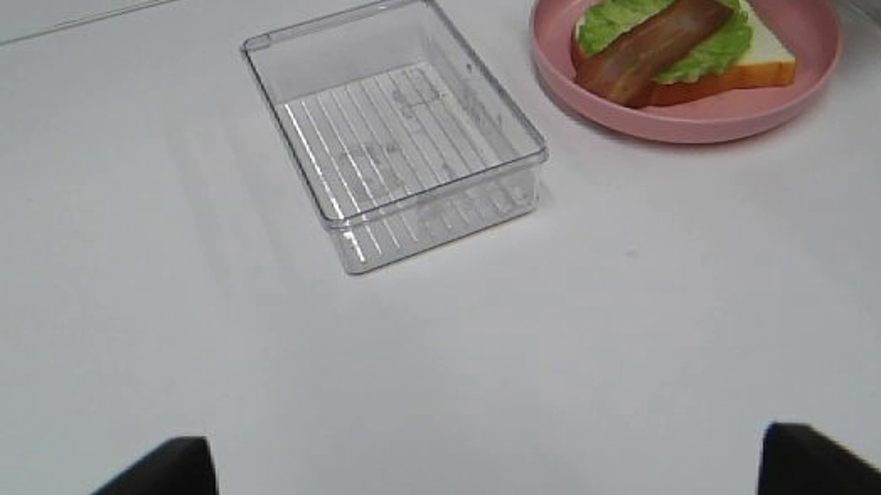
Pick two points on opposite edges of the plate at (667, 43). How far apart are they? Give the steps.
Real span ≈ 20.2 cm
Edges: (533, 43), (841, 43)
Span in the image = 841 - 533 = 308 px
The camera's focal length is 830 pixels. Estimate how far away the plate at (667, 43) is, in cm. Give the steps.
Depth = focal length * real span / span in the image = 830 * 20.2 / 308 = 54.4 cm
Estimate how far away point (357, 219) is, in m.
0.438
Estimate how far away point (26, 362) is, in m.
0.437
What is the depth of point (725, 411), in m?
0.402
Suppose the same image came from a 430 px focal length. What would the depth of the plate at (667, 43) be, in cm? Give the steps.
Depth = focal length * real span / span in the image = 430 * 20.2 / 308 = 28.2 cm
